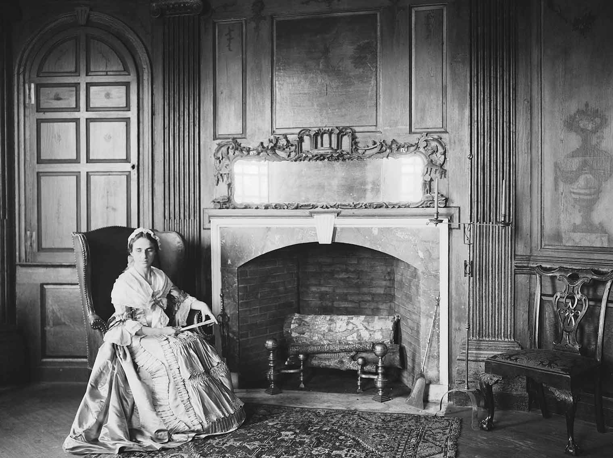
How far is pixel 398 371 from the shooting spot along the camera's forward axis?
4895mm

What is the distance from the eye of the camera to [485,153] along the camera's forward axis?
166 inches

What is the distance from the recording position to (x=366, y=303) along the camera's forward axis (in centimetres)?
513

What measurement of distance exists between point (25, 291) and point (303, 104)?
2842mm

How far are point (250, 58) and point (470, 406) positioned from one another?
3.17 meters

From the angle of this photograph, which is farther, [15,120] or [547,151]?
[15,120]

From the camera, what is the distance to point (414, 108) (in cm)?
432

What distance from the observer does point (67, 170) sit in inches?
188

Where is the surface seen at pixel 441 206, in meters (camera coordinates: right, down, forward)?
(1.02, -0.17, 4.28)

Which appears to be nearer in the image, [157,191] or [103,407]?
[103,407]

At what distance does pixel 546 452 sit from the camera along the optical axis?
3373 mm

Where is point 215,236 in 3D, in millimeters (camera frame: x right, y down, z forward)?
(-745, 64, 4645)

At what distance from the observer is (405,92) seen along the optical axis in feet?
14.2

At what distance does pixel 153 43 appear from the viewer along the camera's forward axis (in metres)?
4.68

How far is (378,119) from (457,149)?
0.64 m

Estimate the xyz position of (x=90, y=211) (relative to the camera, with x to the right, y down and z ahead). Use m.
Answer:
(-1.82, -0.14, 4.77)

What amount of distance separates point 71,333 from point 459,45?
12.9 ft

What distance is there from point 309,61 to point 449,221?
1.66m

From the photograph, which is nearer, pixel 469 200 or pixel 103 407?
pixel 103 407

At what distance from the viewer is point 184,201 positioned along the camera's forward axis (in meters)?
4.66

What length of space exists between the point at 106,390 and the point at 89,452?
1.22 ft
